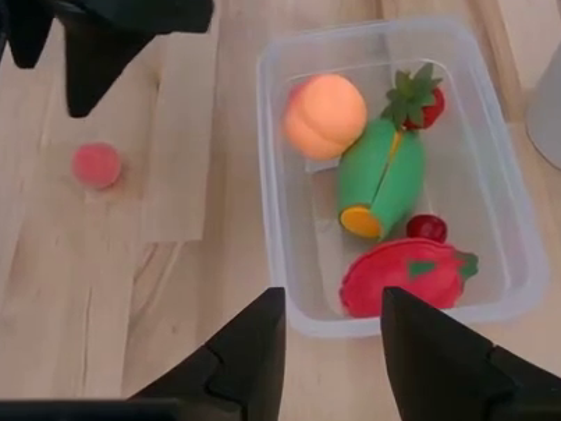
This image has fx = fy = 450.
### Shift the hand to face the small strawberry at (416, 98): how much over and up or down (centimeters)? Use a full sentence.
To center the small strawberry at (416, 98) on the tool axis, the gripper moves 5.9cm right and 3.4cm up.

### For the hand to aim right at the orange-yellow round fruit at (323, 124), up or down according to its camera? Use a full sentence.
In the wrist camera image, pointing straight at the orange-yellow round fruit at (323, 124) requires the gripper to move up.

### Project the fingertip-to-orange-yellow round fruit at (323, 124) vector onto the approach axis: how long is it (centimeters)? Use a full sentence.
Along the gripper's pointing direction, the orange-yellow round fruit at (323, 124) lies ahead of the fingertips by 16.3cm.

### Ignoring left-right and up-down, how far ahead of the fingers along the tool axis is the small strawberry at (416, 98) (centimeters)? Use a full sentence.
The approach depth from the fingertips to the small strawberry at (416, 98) is about 18.3cm.

